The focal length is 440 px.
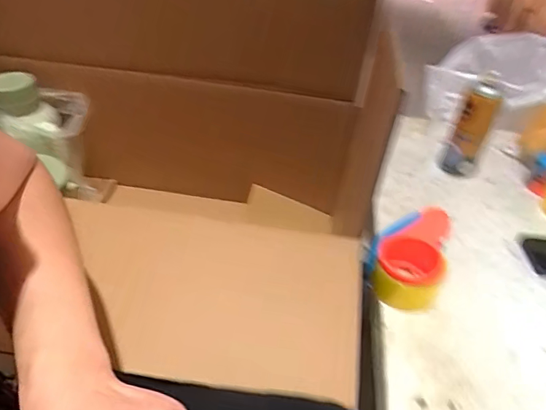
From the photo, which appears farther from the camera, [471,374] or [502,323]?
[502,323]

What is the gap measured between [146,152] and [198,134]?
0.580 ft

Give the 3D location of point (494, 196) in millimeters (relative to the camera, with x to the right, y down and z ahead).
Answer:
(385, -14, 763)

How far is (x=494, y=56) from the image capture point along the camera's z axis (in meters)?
1.05

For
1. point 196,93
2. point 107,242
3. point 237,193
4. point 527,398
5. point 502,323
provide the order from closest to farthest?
1. point 527,398
2. point 502,323
3. point 107,242
4. point 196,93
5. point 237,193

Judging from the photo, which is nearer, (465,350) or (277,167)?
(465,350)

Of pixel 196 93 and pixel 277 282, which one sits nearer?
pixel 277 282

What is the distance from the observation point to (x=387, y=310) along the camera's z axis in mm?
551

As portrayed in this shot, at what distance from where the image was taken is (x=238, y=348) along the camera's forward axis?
0.62m

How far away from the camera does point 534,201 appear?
76.2 centimetres

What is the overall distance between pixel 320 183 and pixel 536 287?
21.05 inches

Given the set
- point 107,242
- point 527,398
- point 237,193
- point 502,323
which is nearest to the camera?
point 527,398

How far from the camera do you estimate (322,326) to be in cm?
59.0

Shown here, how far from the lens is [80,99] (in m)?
0.99

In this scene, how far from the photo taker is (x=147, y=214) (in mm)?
607

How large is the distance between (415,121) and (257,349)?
62.6 centimetres

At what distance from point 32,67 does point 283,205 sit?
69.9cm

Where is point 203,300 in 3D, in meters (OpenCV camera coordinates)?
(-0.100, 0.138, 0.630)

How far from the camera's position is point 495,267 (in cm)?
61.5

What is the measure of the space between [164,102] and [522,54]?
0.86 meters

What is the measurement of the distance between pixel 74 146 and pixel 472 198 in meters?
0.85

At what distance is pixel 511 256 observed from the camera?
63.8 cm

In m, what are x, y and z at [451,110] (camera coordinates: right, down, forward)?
(0.374, -0.198, 0.920)
